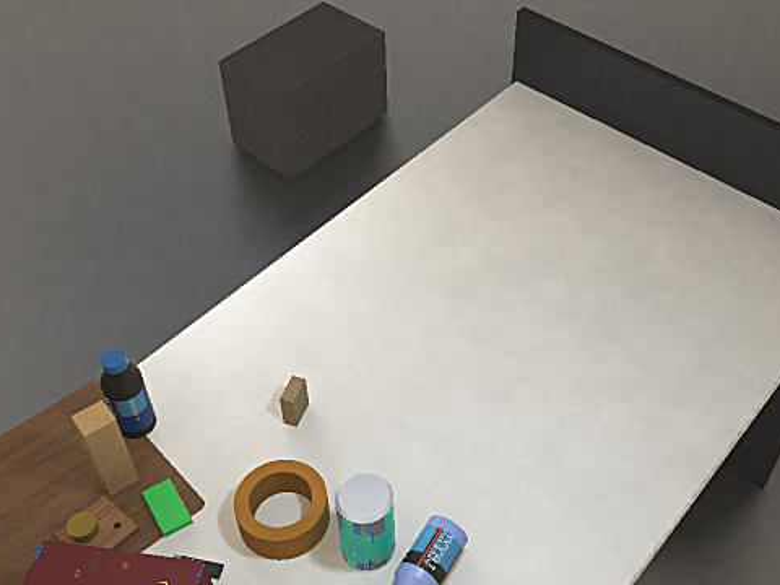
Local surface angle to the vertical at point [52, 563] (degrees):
90
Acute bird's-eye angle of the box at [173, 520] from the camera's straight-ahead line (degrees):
30
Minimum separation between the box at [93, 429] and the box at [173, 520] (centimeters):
2.4
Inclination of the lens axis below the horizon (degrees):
48
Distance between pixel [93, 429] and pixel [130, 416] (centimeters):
11.6
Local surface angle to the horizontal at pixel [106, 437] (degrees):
90
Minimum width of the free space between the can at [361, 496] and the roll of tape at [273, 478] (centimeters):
2.4
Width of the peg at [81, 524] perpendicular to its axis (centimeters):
3.4
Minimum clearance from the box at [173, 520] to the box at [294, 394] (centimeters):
16.1
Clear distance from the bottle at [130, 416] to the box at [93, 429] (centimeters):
3.4
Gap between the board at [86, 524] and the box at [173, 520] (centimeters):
2.1
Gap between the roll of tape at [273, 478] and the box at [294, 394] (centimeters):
8.1
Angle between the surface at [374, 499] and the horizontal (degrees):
0
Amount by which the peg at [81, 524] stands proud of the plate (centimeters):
1.7
